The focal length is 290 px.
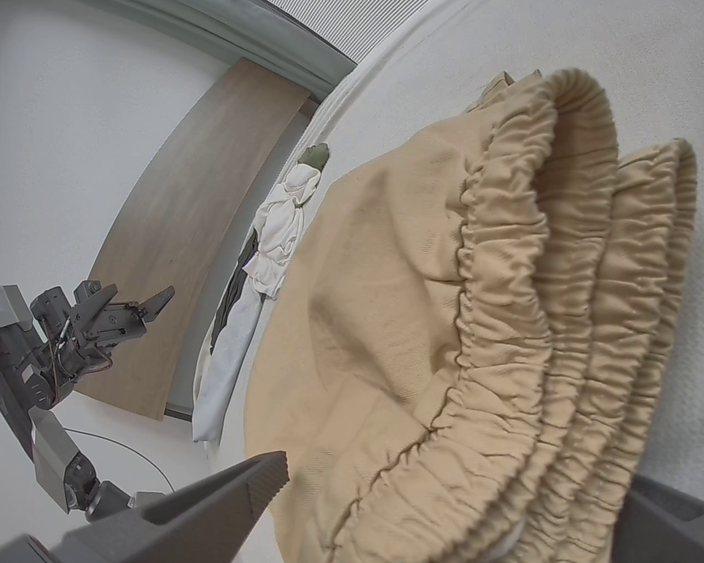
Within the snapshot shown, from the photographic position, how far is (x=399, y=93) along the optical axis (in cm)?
33.1

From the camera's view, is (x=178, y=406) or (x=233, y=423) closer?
(x=233, y=423)

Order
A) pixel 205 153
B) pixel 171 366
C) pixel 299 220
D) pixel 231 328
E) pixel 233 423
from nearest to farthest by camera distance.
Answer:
pixel 233 423 → pixel 299 220 → pixel 231 328 → pixel 171 366 → pixel 205 153

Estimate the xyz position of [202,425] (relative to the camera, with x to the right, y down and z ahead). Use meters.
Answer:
(-0.263, 0.232, 0.439)

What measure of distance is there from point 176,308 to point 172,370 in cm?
20.4

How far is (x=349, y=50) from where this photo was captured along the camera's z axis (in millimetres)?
1126

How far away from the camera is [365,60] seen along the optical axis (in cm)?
96.2

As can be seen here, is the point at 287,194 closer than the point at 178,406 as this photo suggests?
Yes

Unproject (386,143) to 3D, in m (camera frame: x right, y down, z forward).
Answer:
(0.031, -0.142, 0.282)

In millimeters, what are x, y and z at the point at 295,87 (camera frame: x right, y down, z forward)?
(-306, -924, 1275)

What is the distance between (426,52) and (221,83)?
1.190 meters

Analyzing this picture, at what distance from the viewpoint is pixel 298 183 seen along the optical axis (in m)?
0.496

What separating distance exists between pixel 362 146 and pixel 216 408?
0.448 m

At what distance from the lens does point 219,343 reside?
548mm

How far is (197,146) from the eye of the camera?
105.1 centimetres

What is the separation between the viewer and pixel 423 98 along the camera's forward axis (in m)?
0.255

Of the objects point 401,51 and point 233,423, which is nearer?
point 233,423

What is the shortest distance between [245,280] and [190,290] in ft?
1.730

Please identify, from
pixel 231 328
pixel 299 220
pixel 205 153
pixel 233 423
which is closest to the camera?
pixel 233 423

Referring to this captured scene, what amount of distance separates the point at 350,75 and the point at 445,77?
104.8cm

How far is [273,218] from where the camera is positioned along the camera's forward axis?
1.540 ft

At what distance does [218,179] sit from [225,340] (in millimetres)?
782

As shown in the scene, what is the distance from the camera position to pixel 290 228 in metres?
0.438
